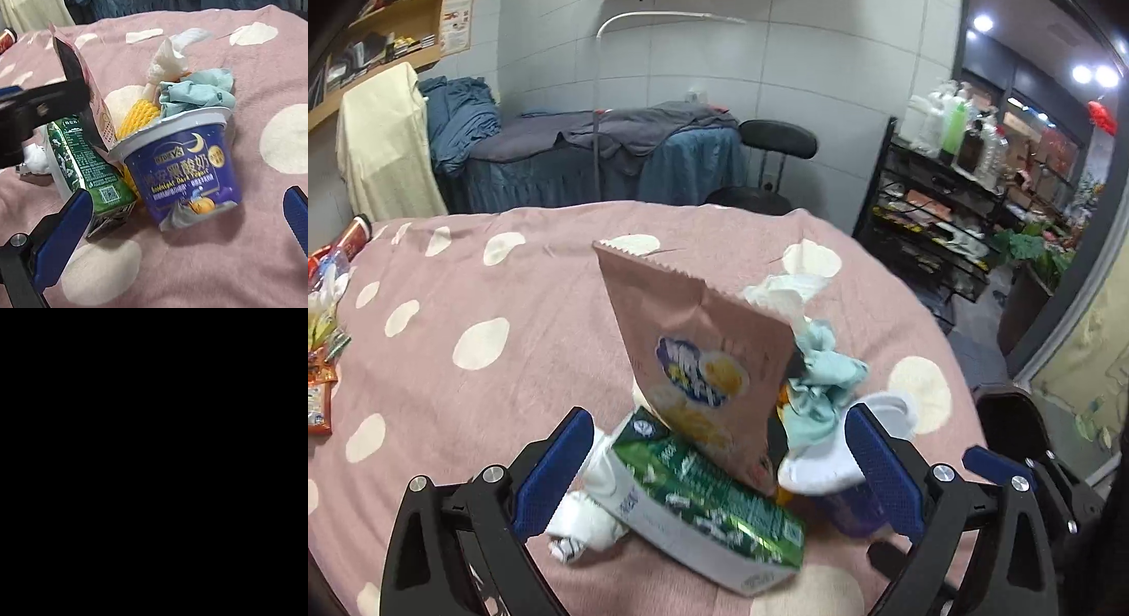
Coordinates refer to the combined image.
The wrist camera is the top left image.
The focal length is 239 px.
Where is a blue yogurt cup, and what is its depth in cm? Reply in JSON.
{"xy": [187, 168], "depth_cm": 13.1}
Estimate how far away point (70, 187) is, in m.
0.161
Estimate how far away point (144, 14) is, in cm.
47.2
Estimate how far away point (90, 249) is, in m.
0.159
